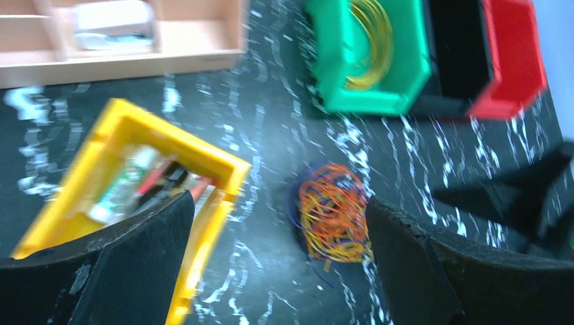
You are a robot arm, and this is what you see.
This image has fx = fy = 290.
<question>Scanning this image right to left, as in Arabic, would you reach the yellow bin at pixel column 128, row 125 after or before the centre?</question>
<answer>after</answer>
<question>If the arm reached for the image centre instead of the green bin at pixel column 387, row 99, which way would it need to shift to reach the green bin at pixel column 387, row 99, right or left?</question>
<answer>right</answer>
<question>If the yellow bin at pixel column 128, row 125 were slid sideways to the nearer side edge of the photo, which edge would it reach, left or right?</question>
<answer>left</answer>
